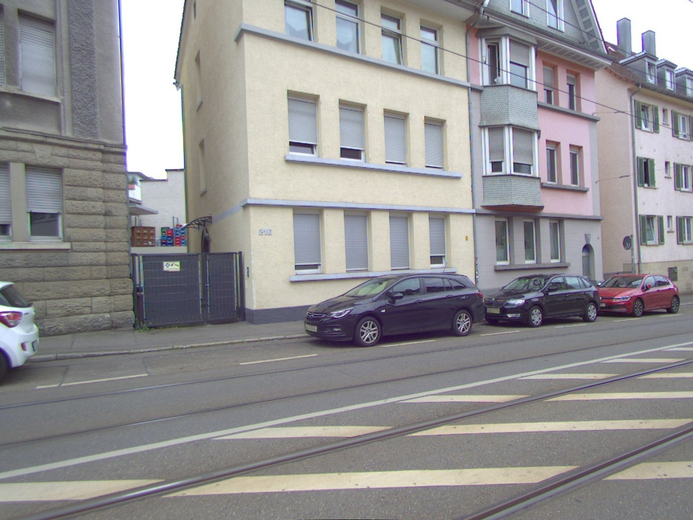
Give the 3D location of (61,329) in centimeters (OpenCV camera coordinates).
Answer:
(-637, 149, 961)

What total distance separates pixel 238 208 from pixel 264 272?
205cm

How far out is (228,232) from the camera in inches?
529

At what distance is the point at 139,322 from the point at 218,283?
2.17 m

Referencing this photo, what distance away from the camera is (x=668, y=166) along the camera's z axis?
2395 cm

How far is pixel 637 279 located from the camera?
1502cm

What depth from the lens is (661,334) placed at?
30.6 feet

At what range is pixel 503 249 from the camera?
1723cm

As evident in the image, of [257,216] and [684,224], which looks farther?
[684,224]

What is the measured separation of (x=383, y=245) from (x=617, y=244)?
15.5 meters

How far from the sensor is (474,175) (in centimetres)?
1613

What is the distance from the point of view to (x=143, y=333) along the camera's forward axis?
9980 millimetres

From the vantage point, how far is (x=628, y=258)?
71.2ft

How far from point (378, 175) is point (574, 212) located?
35.3 feet

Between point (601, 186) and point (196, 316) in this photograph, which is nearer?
point (196, 316)

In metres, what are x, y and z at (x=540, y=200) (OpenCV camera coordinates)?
(8.31, -2.43, 18.11)

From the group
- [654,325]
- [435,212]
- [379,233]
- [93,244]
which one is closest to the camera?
[93,244]

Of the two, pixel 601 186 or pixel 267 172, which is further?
pixel 601 186

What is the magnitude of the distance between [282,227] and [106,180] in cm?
443

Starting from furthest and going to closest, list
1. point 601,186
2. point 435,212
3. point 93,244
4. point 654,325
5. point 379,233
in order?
point 601,186, point 435,212, point 379,233, point 654,325, point 93,244

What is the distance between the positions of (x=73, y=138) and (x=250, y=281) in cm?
519

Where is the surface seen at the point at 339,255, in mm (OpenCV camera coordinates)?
(-212, -151, 13068)

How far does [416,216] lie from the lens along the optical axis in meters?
14.6
